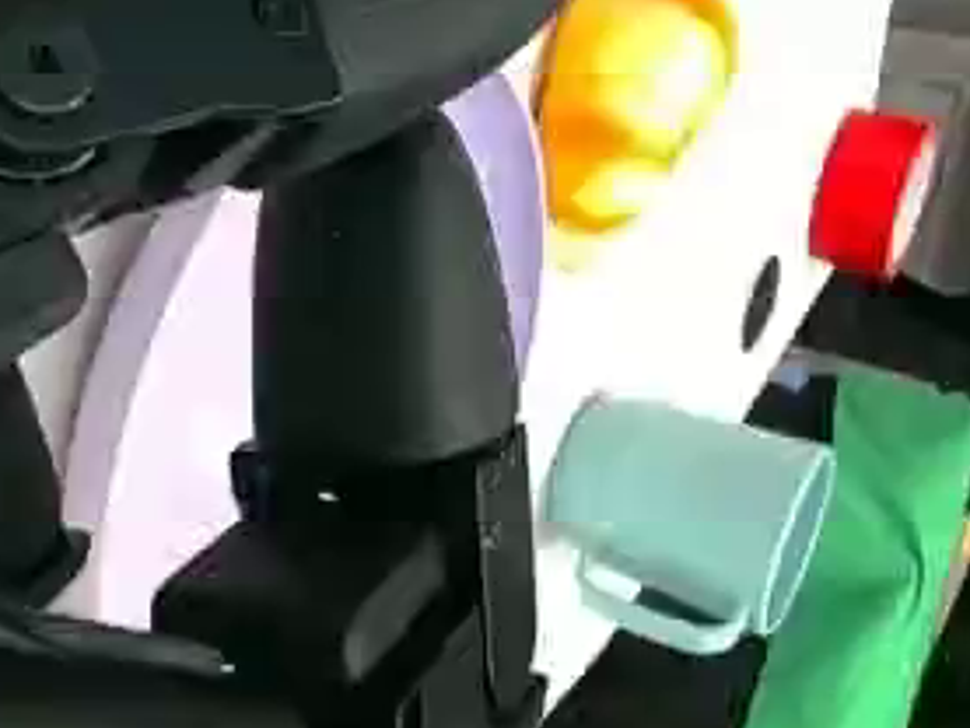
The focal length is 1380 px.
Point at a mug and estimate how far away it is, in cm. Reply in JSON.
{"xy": [681, 512], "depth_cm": 54.3}
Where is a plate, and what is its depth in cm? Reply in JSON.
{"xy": [162, 390], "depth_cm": 30.1}
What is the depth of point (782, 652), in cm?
104.1
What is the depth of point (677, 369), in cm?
66.1
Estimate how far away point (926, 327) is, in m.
1.410
